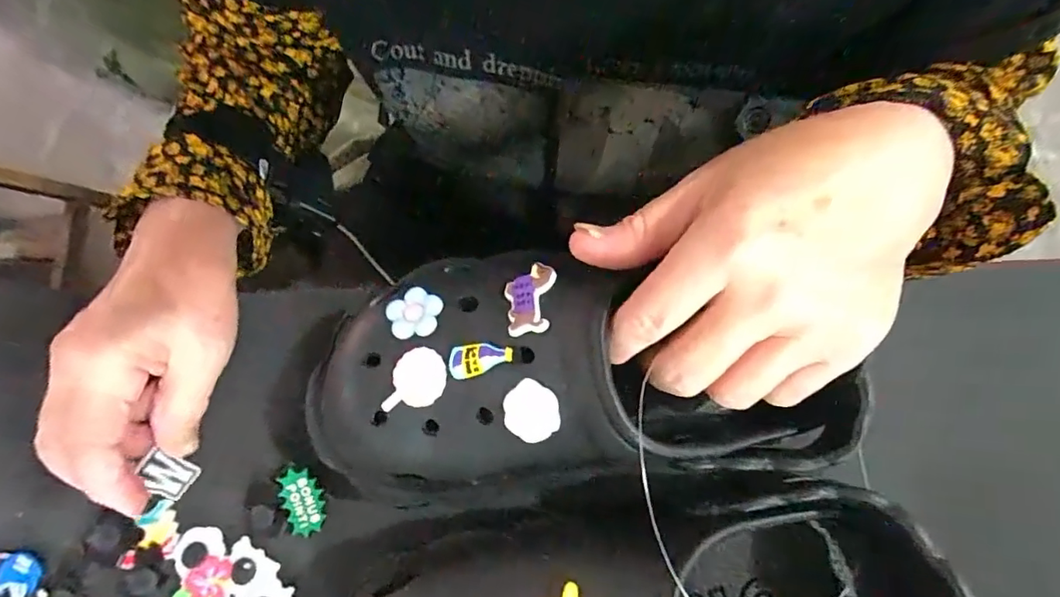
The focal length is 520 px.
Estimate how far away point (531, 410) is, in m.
0.20
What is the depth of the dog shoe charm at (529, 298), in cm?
21.2
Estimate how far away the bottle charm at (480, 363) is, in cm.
20.9
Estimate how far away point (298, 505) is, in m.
0.26
